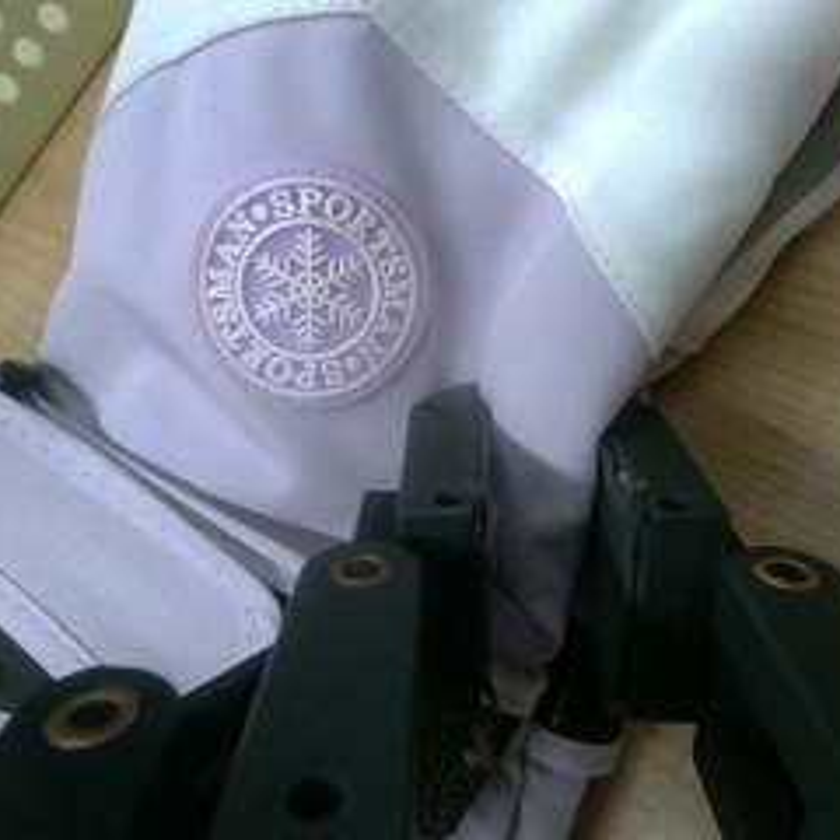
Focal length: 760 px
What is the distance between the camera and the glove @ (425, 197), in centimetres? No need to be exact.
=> Around 9 centimetres
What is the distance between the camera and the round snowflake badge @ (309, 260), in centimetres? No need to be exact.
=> Around 9 centimetres
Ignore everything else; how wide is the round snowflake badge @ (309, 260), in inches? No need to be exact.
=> Around 1 inch
